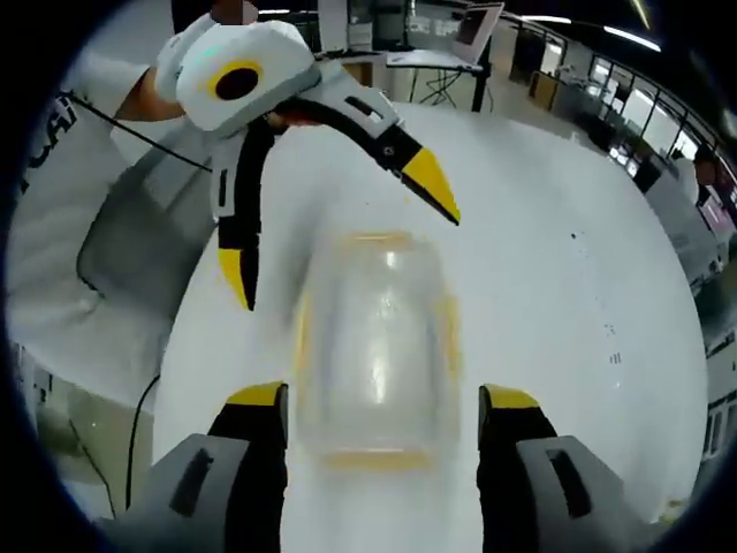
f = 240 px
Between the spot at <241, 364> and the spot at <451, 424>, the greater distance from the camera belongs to the spot at <241, 364>.
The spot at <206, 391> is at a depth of 20.2 cm.
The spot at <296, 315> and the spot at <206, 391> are 14.2 cm apart.
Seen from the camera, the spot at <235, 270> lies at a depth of 14.8 cm.
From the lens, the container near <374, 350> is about 23.1 cm away.
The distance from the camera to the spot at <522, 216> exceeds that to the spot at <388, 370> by 10.5 cm.
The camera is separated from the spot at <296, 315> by 25.1 cm.
